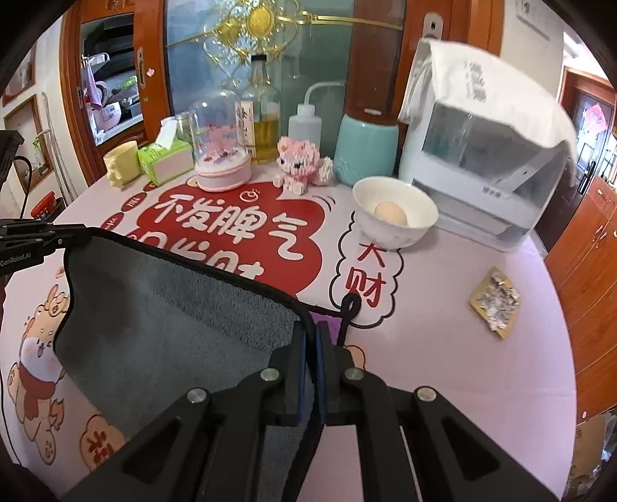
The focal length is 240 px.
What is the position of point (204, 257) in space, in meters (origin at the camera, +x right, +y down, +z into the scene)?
(-0.134, -0.010, 0.278)

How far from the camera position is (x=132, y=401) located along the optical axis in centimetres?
12.4

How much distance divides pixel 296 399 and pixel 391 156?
392 mm

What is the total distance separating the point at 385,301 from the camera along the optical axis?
0.252 metres

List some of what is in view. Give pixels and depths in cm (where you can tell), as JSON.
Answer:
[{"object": "white bowl", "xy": [393, 216]}, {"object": "white appliance", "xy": [482, 174], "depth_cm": 24.7}, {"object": "small card", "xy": [496, 303], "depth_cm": 24.4}]

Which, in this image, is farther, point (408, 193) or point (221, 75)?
point (221, 75)

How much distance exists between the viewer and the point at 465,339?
0.716 ft

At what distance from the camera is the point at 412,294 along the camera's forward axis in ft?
0.849

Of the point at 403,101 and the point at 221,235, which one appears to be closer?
the point at 221,235

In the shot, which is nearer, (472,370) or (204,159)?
(472,370)

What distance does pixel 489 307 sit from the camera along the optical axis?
0.791 feet

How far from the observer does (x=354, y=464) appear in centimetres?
14.0

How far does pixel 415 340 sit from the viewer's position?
220 millimetres

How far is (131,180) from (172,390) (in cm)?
53.2

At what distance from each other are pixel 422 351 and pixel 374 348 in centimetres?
5.4

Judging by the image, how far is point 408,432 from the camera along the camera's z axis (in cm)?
5.9

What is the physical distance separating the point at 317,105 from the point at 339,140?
0.104 meters

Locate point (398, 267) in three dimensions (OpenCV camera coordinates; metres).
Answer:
(0.114, 0.003, 0.285)
